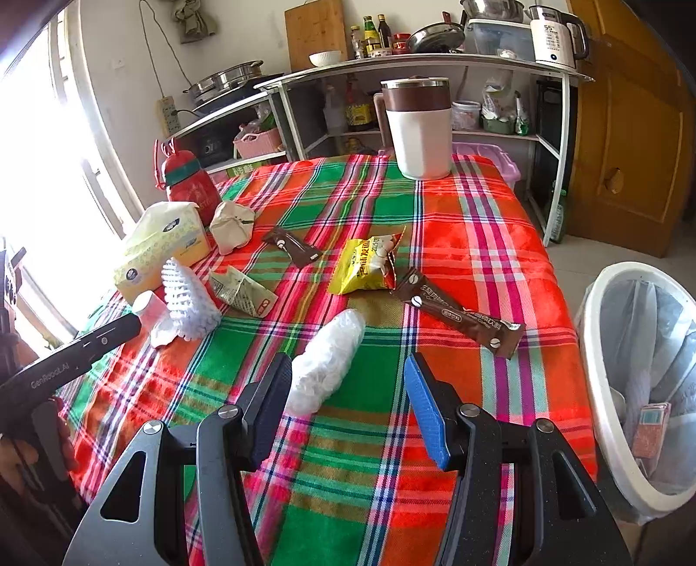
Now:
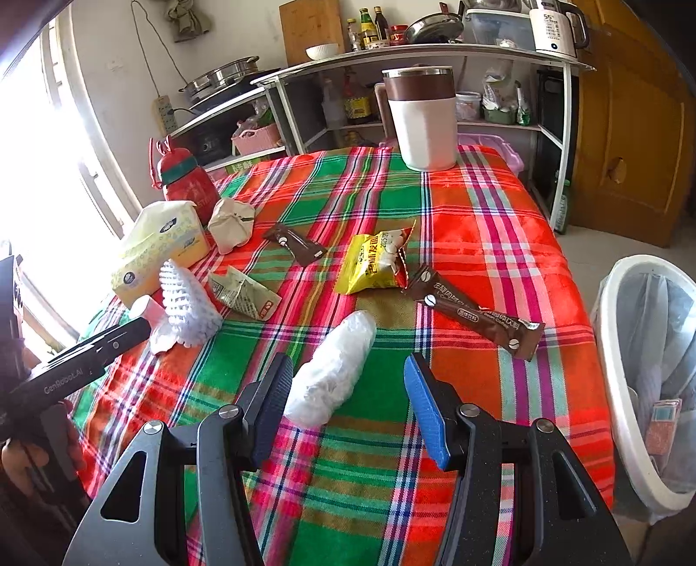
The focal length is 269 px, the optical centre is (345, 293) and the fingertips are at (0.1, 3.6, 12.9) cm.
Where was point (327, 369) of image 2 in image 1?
[318, 361]
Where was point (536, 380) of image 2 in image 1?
[516, 378]
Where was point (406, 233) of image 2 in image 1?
[397, 238]
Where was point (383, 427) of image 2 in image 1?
[369, 417]
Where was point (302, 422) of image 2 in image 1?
[294, 411]
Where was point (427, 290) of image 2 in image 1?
[414, 291]
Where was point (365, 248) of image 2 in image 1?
[357, 251]
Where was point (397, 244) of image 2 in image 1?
[387, 248]
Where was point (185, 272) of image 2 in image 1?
[187, 270]
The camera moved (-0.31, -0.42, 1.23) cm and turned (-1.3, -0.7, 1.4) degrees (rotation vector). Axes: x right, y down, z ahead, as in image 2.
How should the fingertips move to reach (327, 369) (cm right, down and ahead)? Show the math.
Same point in image 1: (318, 361)
Lens distortion: small
Without the rotation = (318, 361) rotated by (1.3, 0.7, -1.4) degrees = (323, 355)
Disparity in y = 355 - 369 = -14 px
Pixels from centre = 355 - 293 = 62 px
Depth = (focal length * move down - pixels from centre * move ahead) / disparity = (269 * (-0.42) - 62 * 1.23) / (-14) = (-112.98 - 76.26) / (-14) = -189.24 / (-14) = 13.5 cm
Right of the camera = (x - centre x) * depth / focal length = (327 - 345) * 13.5 / 269 = -0.9 cm
Down from the camera = (y - centre y) * depth / focal length = (369 - 293) * 13.5 / 269 = 3.8 cm
From the fingertips = (right, down, depth) - fingertips = (-0.9, 3.8, 13.5) - (0.1, 3.6, 12.9) = (-1.0, 0.2, 0.6) cm
Between the fingers? yes
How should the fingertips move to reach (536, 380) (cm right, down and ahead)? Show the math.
Same point in image 1: (516, 378)
Lens distortion: too large to triangulate
Estimated depth ~ 11.7 cm
Right of the camera ~ 10.7 cm
Down from the camera ~ 4.9 cm
From the fingertips = (right, down, depth) - fingertips = (10.7, 4.9, 11.7) - (0.1, 3.6, 12.9) = (10.6, 1.3, -1.2) cm
Between the fingers? no
